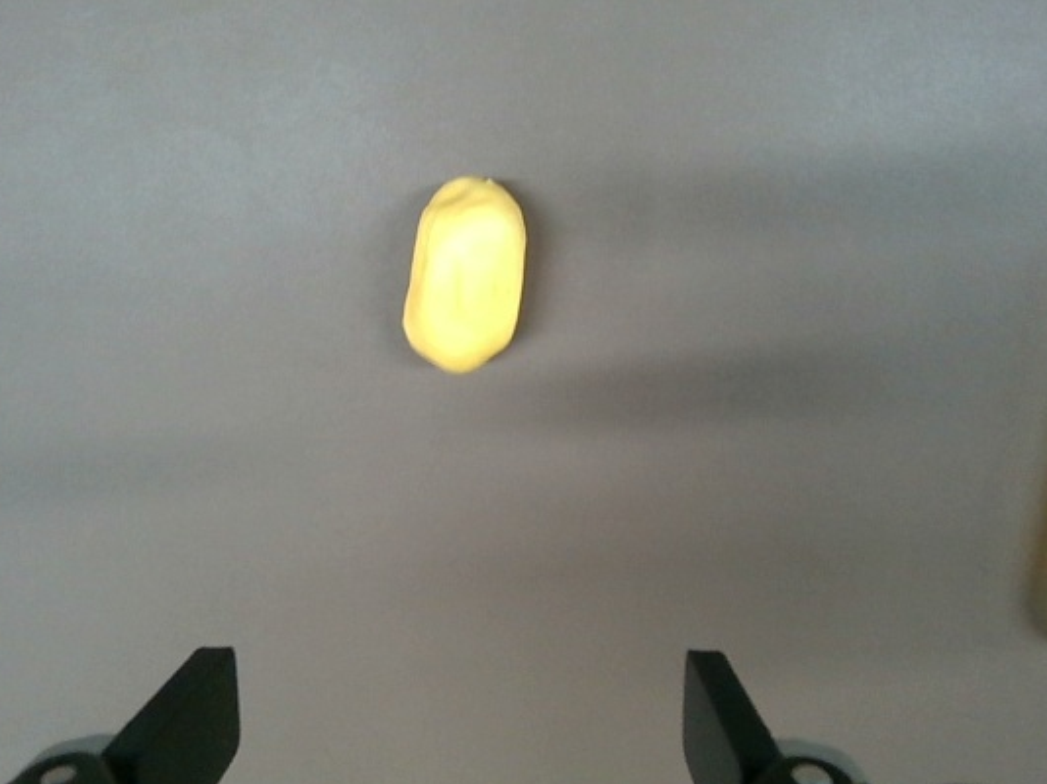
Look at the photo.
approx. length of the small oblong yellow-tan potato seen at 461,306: 9.2 cm
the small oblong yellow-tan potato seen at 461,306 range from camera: 35.4 cm
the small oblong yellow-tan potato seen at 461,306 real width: 5.2 cm
